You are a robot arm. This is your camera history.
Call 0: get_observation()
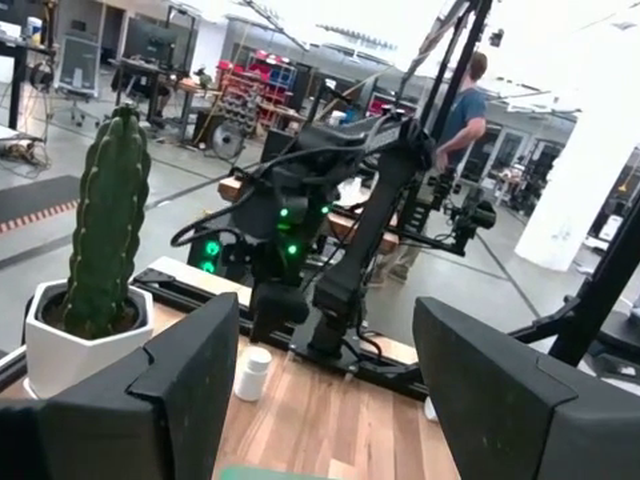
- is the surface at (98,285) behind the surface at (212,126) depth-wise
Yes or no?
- no
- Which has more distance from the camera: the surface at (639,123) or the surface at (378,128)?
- the surface at (639,123)
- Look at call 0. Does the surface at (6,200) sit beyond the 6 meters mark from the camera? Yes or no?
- no
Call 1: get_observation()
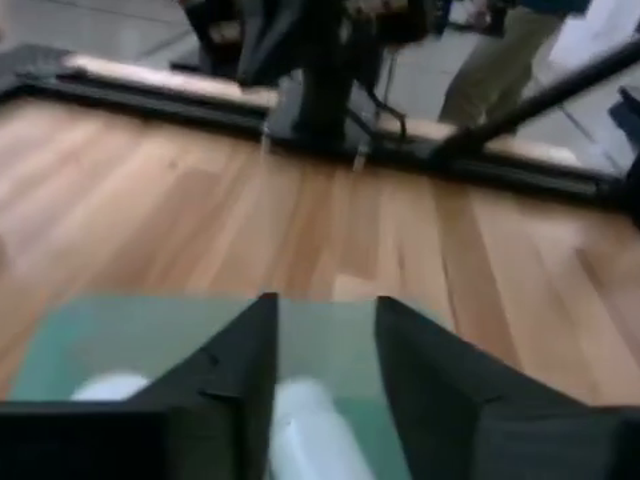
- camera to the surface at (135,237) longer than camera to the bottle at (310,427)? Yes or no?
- yes
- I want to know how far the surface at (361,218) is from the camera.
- approximately 0.41 meters
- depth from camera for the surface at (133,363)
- approximately 0.20 meters
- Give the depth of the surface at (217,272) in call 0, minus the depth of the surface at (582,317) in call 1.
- 1.81 meters
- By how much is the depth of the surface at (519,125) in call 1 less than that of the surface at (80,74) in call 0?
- 4.45 meters
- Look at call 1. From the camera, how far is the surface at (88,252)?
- approximately 0.31 meters
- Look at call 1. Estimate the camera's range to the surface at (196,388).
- approximately 0.06 meters
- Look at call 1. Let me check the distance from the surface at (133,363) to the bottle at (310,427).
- approximately 0.09 meters
